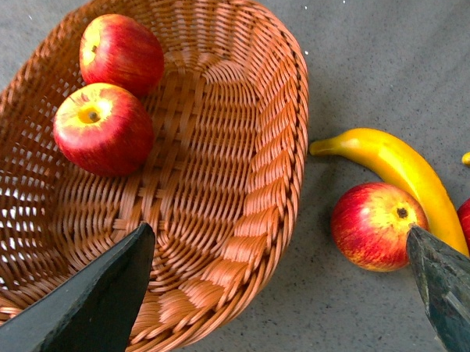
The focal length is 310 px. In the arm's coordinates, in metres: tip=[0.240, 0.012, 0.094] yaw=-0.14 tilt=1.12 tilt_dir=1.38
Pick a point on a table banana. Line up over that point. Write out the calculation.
Table banana: at (375, 149)
Going straight down, the gripper lands at: (239, 299)
Error right in the image ≈ 0.132 m
Error up in the image ≈ 0.148 m
Image right, in the arm's axes = (cos(yaw), sin(yaw)) = (cos(-0.14), sin(-0.14)) = (0.990, -0.140)
Image up, in the arm's axes = (-sin(yaw), cos(yaw)) = (0.140, 0.990)
Move = error right × image right + error up × image up = 0.132 × (0.990, -0.140) + 0.148 × (0.140, 0.990) = (0.151, 0.128) m
New position = tip + move = (0.240, 0.012) + (0.151, 0.128) = (0.391, 0.140) m
Length of the move = √(0.151² + 0.128²) = 0.198 m
Lined up before moving (within 0.02 m)? 0.198 ≥ 0.02, so no
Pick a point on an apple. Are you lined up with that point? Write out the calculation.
Apple: at (103, 125)
Going straight down, the gripper lands at: (239, 299)
Error right in the image ≈ -0.105 m
Error up in the image ≈ 0.112 m
Image right, in the arm's axes = (cos(yaw), sin(yaw)) = (cos(-0.14), sin(-0.14)) = (0.990, -0.140)
Image up, in the arm's axes = (-sin(yaw), cos(yaw)) = (0.140, 0.990)
Move = error right × image right + error up × image up = -0.105 × (0.990, -0.140) + 0.112 × (0.140, 0.990) = (-0.088, 0.126) m
New position = tip + move = (0.240, 0.012) + (-0.088, 0.126) = (0.152, 0.138) m
Length of the move = √((-0.088)² + 0.126²) = 0.154 m
Lined up (within 0.02 m)? 0.154 ≥ 0.02, so no
